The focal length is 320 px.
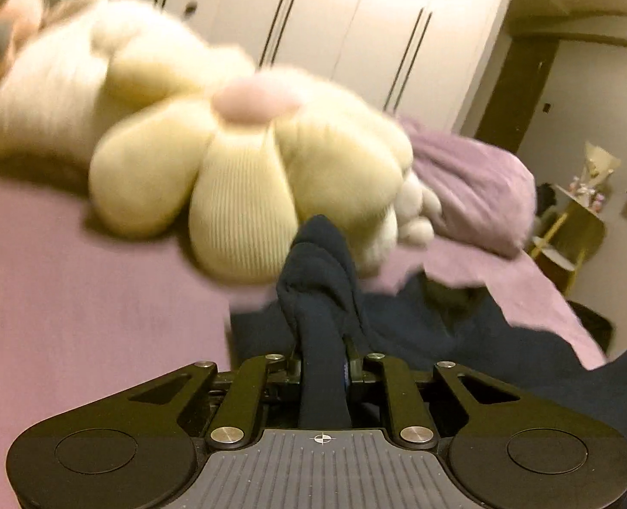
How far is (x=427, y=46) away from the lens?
155.6cm

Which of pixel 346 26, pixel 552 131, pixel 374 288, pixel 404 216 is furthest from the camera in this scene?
pixel 552 131

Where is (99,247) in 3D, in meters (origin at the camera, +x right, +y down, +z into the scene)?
(-0.294, -0.011, 0.371)

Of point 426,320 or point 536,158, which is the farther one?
point 536,158

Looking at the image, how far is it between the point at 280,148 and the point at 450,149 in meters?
0.528

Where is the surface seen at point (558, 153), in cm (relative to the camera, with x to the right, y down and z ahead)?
(192.5, -81.0, 189.1)

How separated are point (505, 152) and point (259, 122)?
2.250 ft

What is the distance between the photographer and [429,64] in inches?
63.61

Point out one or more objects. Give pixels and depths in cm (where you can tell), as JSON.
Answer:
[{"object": "pink bed", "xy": [84, 307], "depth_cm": 28.7}, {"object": "cream flower-shaped plush", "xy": [243, 169], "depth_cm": 37.5}, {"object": "dark navy garment", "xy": [320, 277]}, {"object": "lilac pillow", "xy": [474, 186], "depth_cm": 68.7}]

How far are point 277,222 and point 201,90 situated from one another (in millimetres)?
233

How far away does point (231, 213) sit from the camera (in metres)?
0.373

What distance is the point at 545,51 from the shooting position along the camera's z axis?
1.903m

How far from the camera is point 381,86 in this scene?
5.626ft

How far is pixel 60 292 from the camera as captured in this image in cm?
28.7

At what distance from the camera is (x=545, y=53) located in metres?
1.919

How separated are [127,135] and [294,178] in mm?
234

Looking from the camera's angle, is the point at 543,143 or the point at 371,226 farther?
the point at 543,143

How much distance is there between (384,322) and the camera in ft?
1.179
